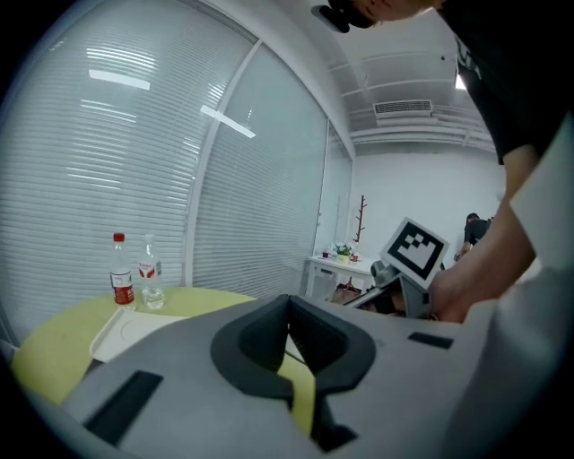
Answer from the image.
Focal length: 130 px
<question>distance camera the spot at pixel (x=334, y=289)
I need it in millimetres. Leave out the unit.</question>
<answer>1974</answer>
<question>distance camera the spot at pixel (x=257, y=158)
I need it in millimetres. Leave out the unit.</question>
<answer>738</answer>
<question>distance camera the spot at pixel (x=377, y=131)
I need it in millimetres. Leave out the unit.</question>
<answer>1727</answer>
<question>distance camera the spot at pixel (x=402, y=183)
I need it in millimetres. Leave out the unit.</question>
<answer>1890</answer>
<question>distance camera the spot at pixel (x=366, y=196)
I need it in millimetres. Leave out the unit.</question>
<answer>2196</answer>
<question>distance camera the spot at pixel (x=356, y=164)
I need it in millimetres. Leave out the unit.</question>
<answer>2315</answer>
